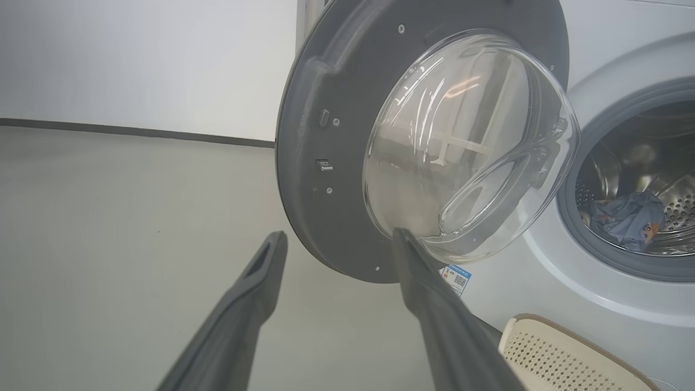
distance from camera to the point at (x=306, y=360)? It's 53.7cm away.
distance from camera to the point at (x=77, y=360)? It's 46.2cm away.
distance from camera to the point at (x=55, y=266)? It's 63.6cm away.
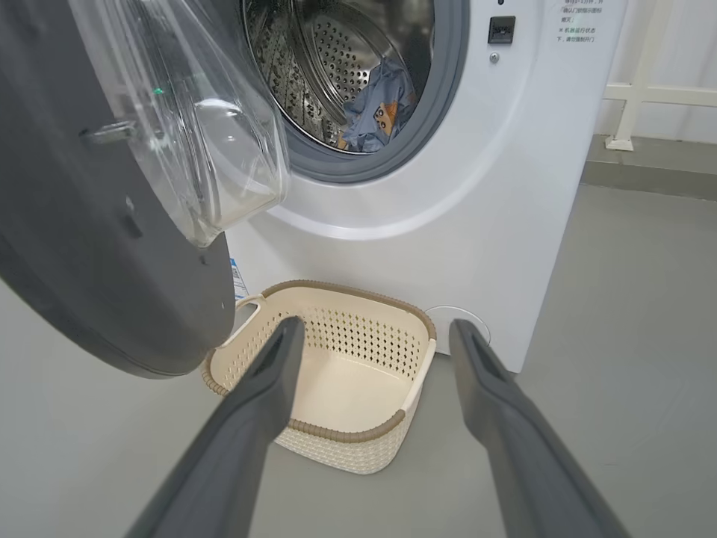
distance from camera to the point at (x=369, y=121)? It's 51.3cm away.
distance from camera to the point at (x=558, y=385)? It's 52.3cm away.
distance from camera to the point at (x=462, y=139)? It's 38.4cm away.
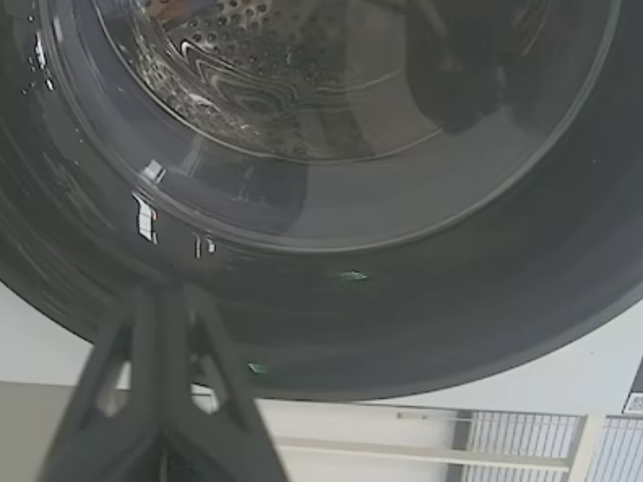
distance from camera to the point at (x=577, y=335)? It's 47.2cm away.
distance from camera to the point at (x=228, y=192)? It's 46.3cm away.
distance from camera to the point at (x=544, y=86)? It's 42.1cm away.
